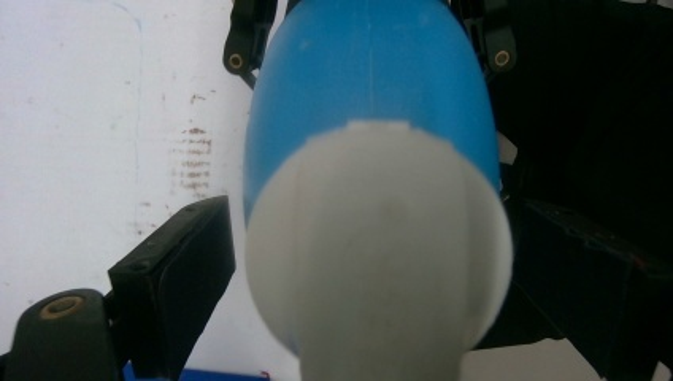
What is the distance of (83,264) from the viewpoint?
1.220ft

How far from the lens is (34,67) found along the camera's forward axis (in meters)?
0.349

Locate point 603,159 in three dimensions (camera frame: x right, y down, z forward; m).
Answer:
(0.284, -0.034, 0.363)

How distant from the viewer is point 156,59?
347mm

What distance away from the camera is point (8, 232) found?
37.0 centimetres

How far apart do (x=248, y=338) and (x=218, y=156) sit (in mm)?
201

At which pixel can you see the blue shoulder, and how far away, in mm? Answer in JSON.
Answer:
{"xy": [369, 72], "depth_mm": 59}

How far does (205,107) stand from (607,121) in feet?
1.400

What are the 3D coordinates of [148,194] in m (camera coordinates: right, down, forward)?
(-0.199, 0.003, 0.362)

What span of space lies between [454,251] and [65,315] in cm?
7.7

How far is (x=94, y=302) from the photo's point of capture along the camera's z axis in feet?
0.243

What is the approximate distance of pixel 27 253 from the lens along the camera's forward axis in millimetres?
372

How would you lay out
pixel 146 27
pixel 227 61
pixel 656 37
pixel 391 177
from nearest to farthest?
pixel 391 177 → pixel 227 61 → pixel 146 27 → pixel 656 37

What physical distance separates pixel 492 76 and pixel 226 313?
13.99 inches

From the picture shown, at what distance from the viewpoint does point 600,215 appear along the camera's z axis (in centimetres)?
36.4

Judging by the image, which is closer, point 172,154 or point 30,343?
point 30,343

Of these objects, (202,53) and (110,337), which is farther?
(202,53)

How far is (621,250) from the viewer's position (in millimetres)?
77
